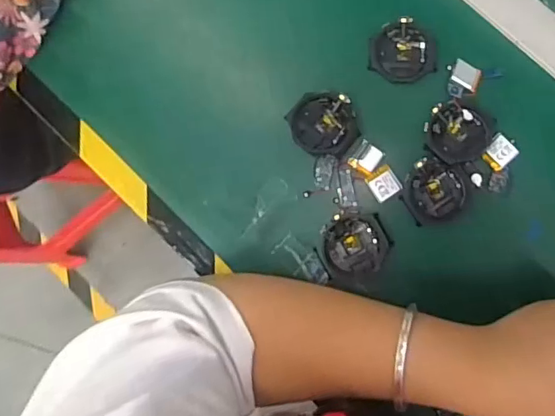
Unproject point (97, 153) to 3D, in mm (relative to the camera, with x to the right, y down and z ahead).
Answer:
(-135, -47, 425)

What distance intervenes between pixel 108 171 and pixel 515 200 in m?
0.32

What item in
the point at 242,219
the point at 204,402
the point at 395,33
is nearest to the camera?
the point at 204,402

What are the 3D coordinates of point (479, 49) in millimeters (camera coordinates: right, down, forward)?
(160, -125, 355)

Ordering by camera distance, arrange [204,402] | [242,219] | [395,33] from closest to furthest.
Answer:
[204,402] < [395,33] < [242,219]

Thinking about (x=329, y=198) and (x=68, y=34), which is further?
(x=68, y=34)

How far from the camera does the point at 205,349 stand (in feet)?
0.99

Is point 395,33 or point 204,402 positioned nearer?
point 204,402

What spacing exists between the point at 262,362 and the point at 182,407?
0.07 m

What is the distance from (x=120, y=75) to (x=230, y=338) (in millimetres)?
238

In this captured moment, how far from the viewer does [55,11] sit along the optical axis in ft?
1.40

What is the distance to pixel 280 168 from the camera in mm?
397

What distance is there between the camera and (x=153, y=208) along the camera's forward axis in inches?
16.45

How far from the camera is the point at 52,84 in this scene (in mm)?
428

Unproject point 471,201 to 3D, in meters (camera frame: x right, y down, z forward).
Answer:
(0.149, -0.005, 0.361)

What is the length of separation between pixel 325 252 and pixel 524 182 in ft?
0.53

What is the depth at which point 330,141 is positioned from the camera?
1.244 ft

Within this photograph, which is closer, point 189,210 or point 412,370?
point 412,370

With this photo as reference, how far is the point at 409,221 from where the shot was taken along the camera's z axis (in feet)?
1.22

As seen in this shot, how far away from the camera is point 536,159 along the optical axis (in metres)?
0.35

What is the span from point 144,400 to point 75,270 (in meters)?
1.06

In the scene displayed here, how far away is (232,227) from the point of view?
16.00 inches

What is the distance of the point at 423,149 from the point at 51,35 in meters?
0.31
